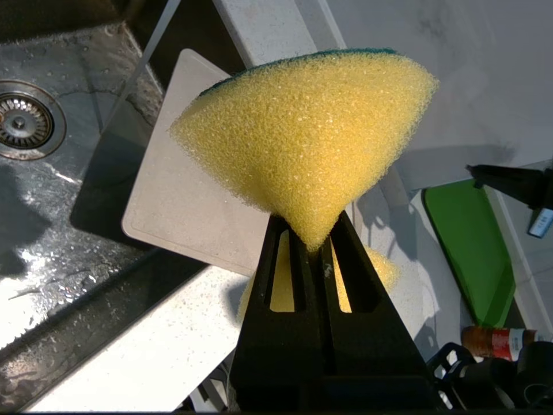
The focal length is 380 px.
Prompt: Which one's nearer, the dark green board at pixel <473, 248> or the small bottle at pixel <494, 342>?
Response: the small bottle

Prompt: What depth would a depth sensor at the camera report for the spot at <114, 115>, in cm?
Response: 62.3 centimeters

Prompt: From this vantage point, how far off is the spot at <9, 64>, in cm?
Response: 53.3 centimeters

Prompt: which of the spot at <42, 291> and the spot at <482, 346> does the camera see from farther away
Response: the spot at <482, 346>

